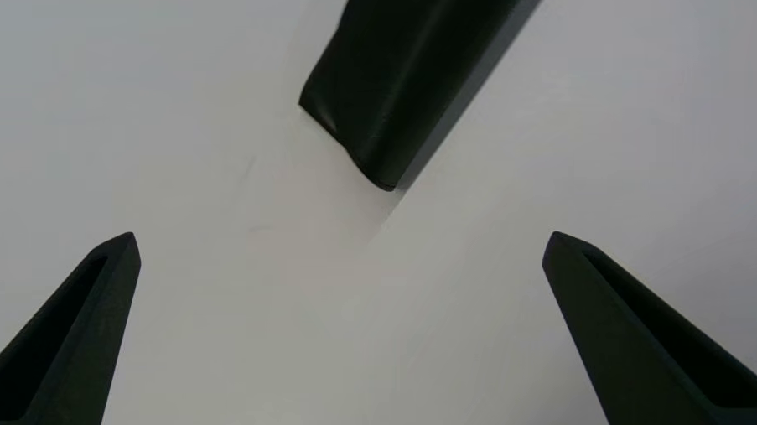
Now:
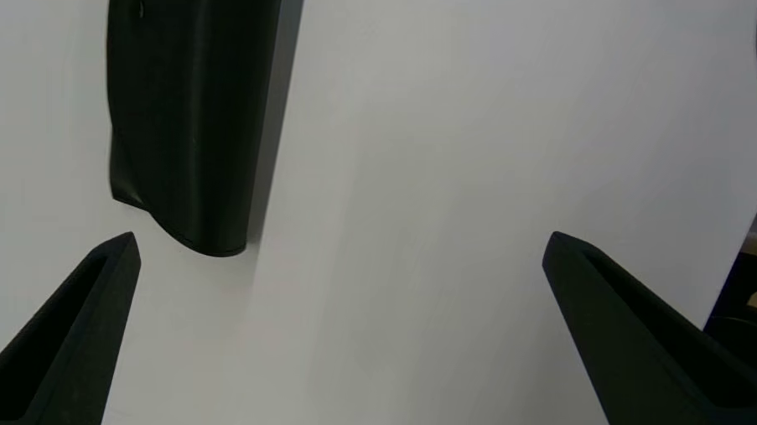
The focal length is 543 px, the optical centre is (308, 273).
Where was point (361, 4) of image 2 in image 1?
[601, 15]
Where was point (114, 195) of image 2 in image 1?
[300, 102]
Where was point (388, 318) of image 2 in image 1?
[495, 297]
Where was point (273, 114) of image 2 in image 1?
[475, 82]
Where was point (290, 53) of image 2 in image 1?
[515, 34]
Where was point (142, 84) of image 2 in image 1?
[383, 11]
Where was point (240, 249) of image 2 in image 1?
[396, 184]
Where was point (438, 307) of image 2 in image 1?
[545, 305]
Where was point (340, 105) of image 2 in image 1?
[540, 96]
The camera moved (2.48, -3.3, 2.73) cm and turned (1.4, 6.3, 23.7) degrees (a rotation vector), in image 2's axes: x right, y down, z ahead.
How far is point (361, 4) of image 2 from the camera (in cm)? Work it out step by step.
In image 1: (601, 15)
Lens distortion: small
Without the rotation = (601, 15) rotated by (-1.4, -6.3, -23.7) degrees = (410, -38)
Disparity in x = 410 − 361 = 49 px
Pixels from centre = 410 − 308 = 102 px
Depth = (focal length × move right − pixels from centre × move ahead) ÷ disparity = (543 × 2.48 − 102 × 2.73) ÷ 49 = (1346.64 − 278.46) ÷ 49 = 1068.18 ÷ 49 = 21.8 cm
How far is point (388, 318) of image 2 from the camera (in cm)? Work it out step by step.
In image 1: (495, 297)
Lens distortion: small
Without the rotation = (495, 297) rotated by (-1.4, -6.3, -23.7) degrees = (429, 246)
Disparity in y = 246 − 318 = -72 px
Pixels from centre = 246 − 273 = -27 px
Depth = (focal length × move down − pixels from centre × move ahead) ÷ disparity = (543 × (-3.3) − (-27) × 2.73) ÷ (-72) = (-1791.9 − (-73.71)) ÷ (-72) = -1718.19 ÷ (-72) = 23.9 cm
